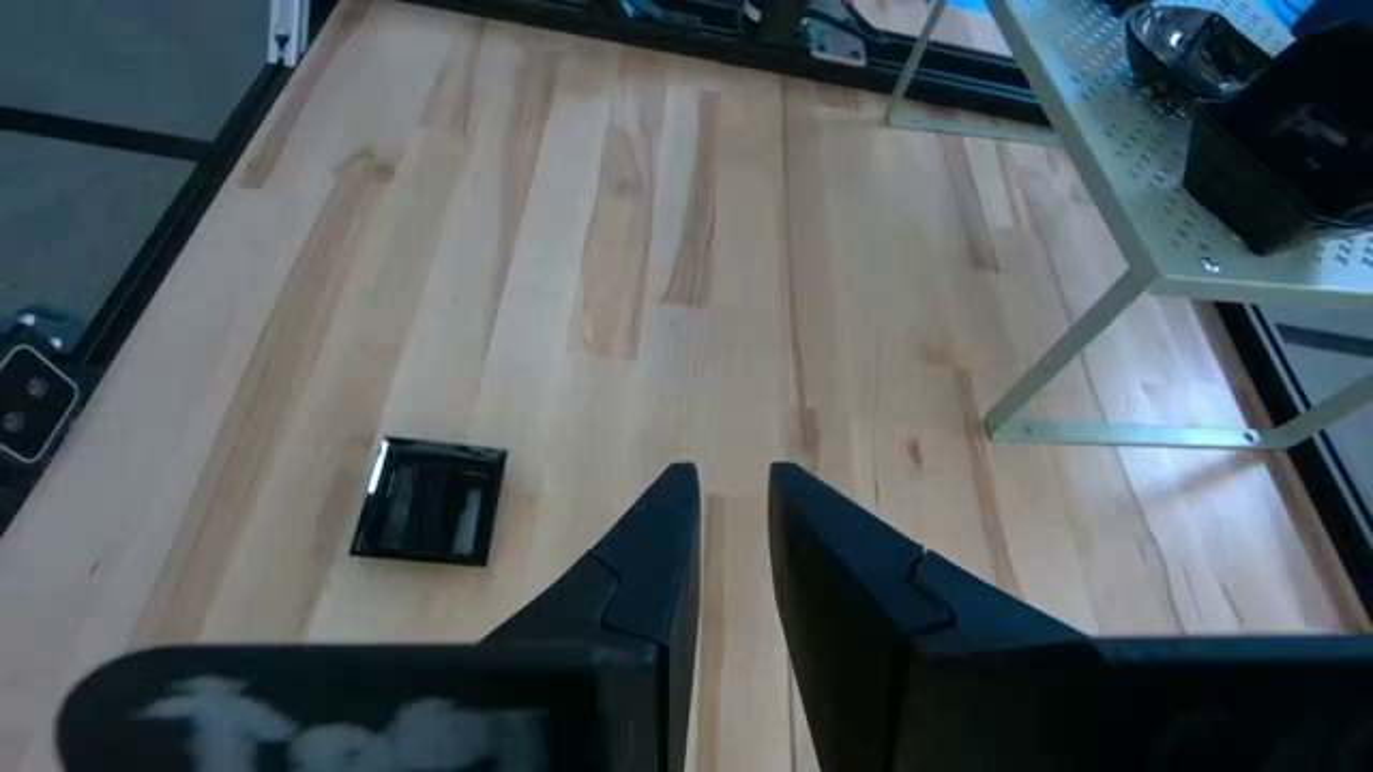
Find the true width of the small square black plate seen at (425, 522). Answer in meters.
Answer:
0.062 meters
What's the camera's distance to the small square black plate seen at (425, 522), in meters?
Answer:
0.335 meters
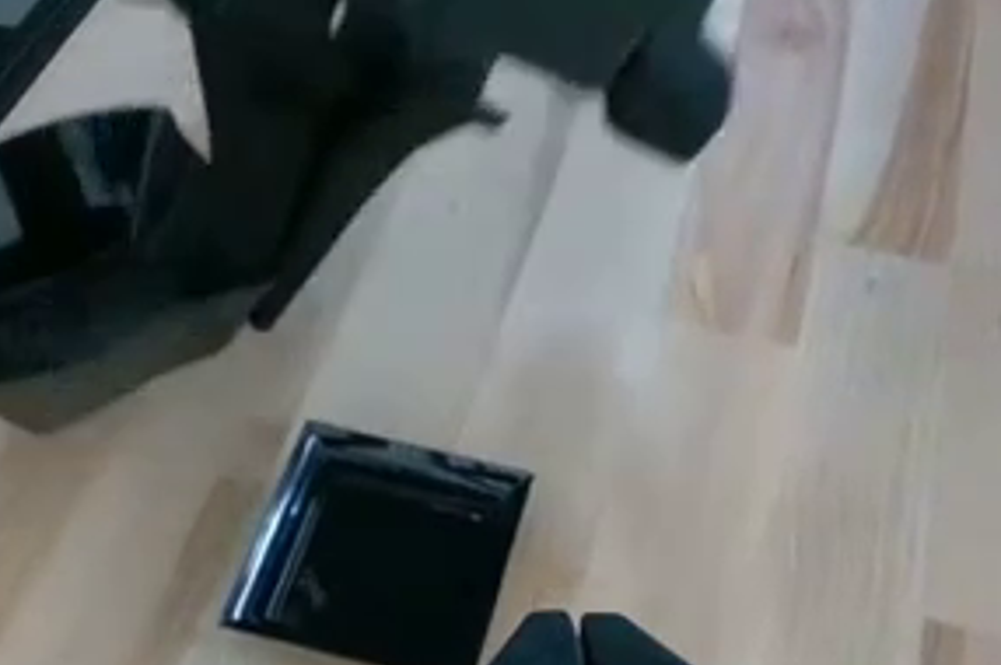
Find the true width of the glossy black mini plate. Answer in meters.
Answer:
0.062 meters
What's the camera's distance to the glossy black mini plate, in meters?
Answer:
0.283 meters
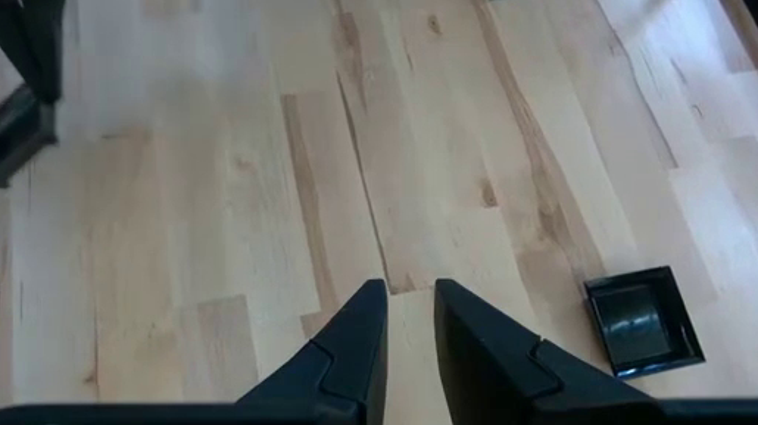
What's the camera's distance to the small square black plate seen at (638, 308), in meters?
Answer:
0.303 meters
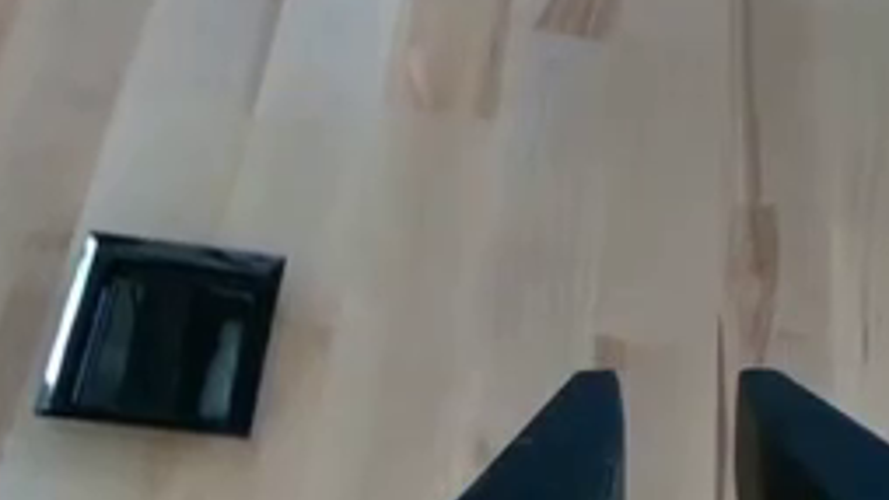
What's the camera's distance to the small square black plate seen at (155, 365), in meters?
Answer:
0.349 meters
